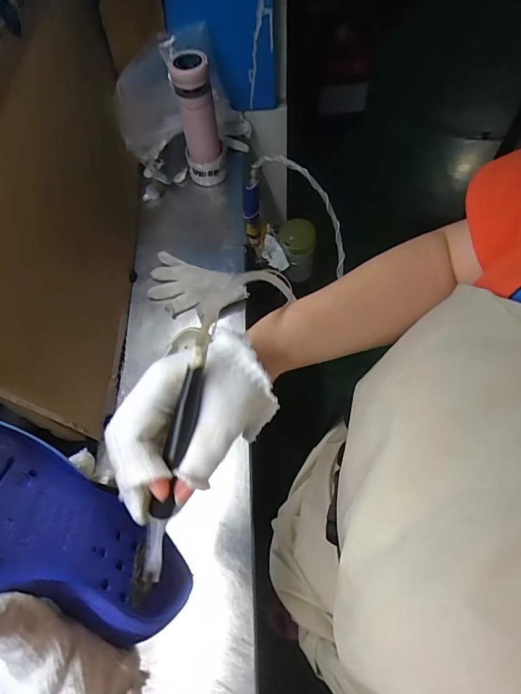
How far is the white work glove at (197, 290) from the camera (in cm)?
73.6
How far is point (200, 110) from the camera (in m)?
0.750
